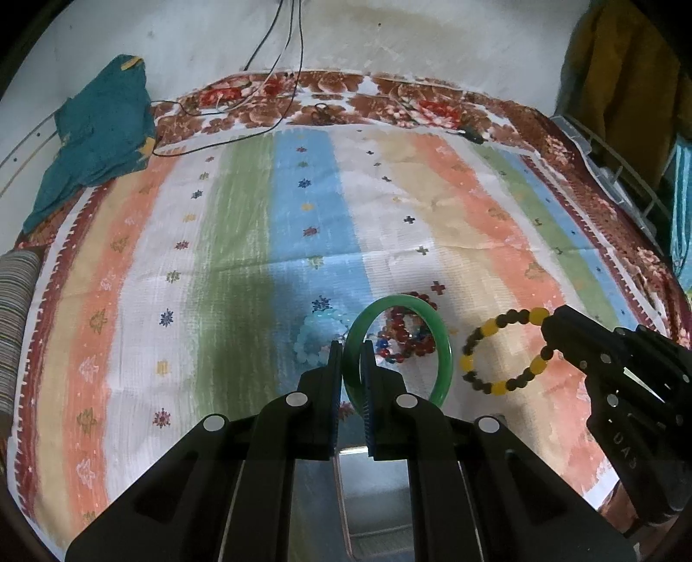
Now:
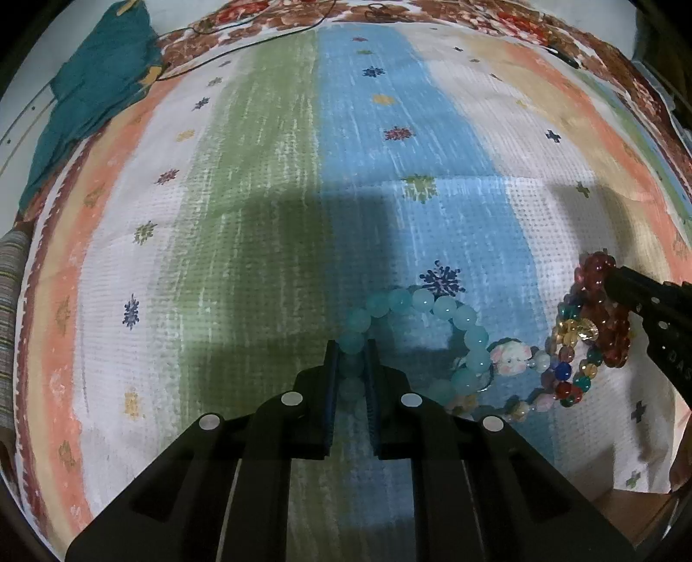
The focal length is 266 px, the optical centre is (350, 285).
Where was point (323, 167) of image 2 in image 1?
[270, 251]
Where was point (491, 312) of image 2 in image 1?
[345, 317]
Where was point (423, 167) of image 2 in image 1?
[319, 251]
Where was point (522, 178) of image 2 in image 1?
[375, 251]
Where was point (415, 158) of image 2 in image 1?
[316, 246]
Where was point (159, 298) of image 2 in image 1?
[188, 309]
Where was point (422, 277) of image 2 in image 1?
[313, 303]
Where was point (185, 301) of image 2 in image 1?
[203, 311]
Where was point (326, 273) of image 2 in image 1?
[270, 301]
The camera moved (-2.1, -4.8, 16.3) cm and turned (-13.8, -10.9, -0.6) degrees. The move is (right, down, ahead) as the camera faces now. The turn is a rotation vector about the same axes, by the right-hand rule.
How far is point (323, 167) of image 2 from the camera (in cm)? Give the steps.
Same point in image 1: (270, 251)
Lens distortion: too large to triangulate
Depth ≈ 15.6 cm
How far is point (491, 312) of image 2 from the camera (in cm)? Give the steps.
Same point in image 1: (345, 317)
Lens distortion: too large to triangulate
Depth ≈ 11.7 cm
